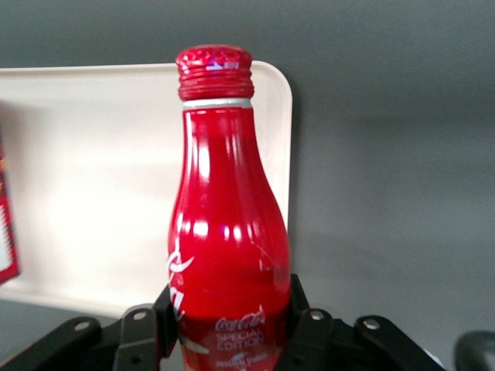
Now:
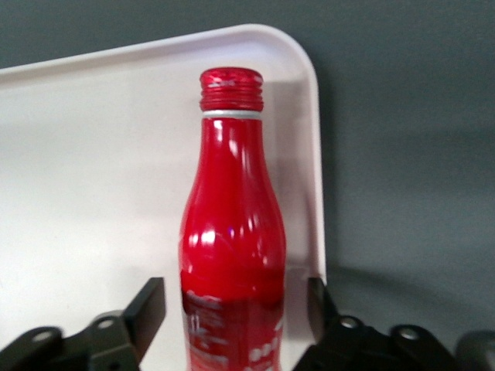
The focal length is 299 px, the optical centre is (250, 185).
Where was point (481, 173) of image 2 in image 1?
[373, 158]
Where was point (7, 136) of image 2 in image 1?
[83, 111]
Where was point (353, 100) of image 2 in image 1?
[309, 111]
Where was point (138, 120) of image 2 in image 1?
[177, 109]
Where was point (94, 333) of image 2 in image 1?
on the gripper
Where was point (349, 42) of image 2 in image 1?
[310, 77]
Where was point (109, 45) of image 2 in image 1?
[162, 60]
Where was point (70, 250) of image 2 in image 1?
[121, 190]
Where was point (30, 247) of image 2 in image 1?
[91, 188]
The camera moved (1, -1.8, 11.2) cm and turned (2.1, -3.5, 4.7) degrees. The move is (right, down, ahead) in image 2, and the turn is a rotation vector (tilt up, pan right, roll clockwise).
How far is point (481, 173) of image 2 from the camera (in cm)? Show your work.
In image 1: (373, 158)
Lens distortion: small
Corrected for the turn = (373, 158) rotated by (-2.1, 3.5, -4.7) degrees = (392, 157)
Shift in x = 392 − 481 = -89 px
Pixels from centre = 392 − 250 = 142 px
Depth = (focal length × move right − pixels from centre × move ahead) ÷ shift = (299 × 1 − 142 × 11.2) ÷ (-89) = (299 − 1590.4) ÷ (-89) = -1291.4 ÷ (-89) = 14.5 cm
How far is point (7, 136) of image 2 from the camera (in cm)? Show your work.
In image 1: (83, 111)
Lens distortion: small
Corrected for the turn = (83, 111) rotated by (-2.1, 3.5, -4.7) degrees = (103, 137)
Shift in x = 103 − 7 = 96 px
Pixels from centre = 103 − 250 = -147 px
Depth = (focal length × move right − pixels from centre × move ahead) ÷ shift = (299 × 1 − (-147) × 11.2) ÷ 96 = (299 − (-1646.4)) ÷ 96 = 1945.4 ÷ 96 = 20.3 cm
